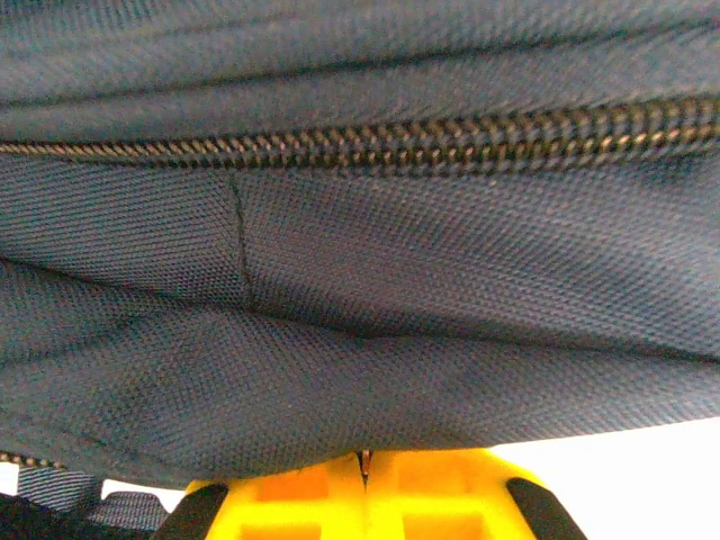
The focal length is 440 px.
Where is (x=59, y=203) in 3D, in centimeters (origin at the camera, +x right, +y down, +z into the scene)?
(-5.6, -1.2, 8.2)

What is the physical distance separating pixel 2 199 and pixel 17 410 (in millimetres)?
39

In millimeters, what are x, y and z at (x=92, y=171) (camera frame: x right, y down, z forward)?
(-50, -18, 82)

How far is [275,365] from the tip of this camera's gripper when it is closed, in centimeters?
3.3

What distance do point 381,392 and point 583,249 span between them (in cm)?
3.7

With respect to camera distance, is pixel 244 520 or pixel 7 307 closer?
pixel 244 520

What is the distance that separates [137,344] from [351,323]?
0.123 feet

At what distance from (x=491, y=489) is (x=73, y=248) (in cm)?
8.3

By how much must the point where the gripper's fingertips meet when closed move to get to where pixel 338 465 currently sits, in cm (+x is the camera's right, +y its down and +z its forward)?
(-0.5, -0.5, -2.6)

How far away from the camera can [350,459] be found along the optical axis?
69 millimetres

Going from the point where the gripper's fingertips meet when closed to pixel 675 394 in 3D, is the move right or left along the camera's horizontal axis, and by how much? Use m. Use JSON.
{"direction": "right", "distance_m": 0.042}

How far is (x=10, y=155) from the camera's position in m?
0.08

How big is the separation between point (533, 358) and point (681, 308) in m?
0.02

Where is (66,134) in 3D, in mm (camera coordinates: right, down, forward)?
(-54, -25, 81)

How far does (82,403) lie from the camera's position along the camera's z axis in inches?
2.87

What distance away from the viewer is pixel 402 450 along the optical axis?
64 millimetres

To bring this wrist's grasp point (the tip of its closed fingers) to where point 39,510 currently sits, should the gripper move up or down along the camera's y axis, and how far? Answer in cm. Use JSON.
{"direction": "down", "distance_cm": 2.9}

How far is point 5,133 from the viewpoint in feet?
0.27

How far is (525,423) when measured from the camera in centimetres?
6.2

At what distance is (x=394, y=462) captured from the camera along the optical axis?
69 millimetres

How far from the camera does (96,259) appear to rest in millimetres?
83

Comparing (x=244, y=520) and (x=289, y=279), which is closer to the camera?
(x=244, y=520)

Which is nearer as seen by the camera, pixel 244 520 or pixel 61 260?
pixel 244 520

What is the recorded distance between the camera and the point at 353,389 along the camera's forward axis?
67mm

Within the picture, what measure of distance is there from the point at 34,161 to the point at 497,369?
0.298 feet
